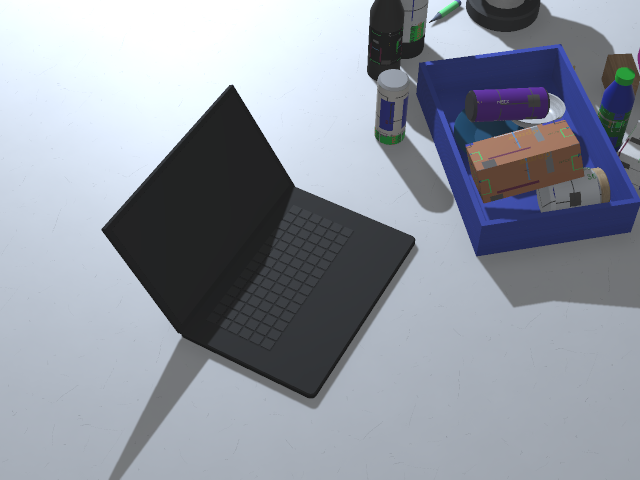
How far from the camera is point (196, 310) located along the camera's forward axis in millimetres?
1699

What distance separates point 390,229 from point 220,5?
0.650m

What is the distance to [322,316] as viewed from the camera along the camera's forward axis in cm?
169.7

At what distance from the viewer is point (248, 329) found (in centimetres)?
168.0

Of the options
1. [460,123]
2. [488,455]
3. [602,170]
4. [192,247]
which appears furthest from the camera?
[460,123]

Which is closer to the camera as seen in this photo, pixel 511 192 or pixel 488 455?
pixel 488 455

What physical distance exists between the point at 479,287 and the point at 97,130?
0.720 metres

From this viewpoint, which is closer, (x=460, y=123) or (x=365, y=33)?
(x=460, y=123)

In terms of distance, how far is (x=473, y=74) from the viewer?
200.2 cm

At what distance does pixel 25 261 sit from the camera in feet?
5.825

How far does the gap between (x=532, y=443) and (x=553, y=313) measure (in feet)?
0.759

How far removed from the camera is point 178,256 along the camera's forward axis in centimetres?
167.3

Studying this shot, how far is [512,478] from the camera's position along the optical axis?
154.1cm

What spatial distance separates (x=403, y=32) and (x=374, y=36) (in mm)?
86

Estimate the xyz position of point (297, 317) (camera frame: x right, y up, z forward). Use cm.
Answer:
(-3.4, -11.7, 169.5)

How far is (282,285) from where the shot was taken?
5.688 feet

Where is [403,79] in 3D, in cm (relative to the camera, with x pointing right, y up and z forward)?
(13.7, 26.4, 185.1)
